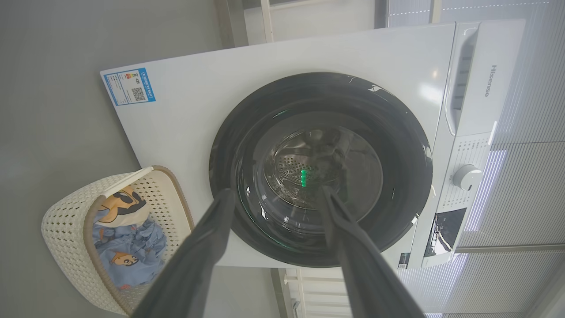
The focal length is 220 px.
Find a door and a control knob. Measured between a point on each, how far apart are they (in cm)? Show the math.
Door: pixel (397, 132), depth ≈ 41.7 cm
Control knob: pixel (467, 176), depth ≈ 45.6 cm
Gap across the image ≈ 19.6 cm
Depth gap = 45.6 - 41.7 = 3.9 cm
Total distance = √(gap across the image² + depth gap²) = √(19.6² + 3.9²) = 20.0 cm
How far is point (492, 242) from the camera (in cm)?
181.0
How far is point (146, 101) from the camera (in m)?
0.471
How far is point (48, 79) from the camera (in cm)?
37.5
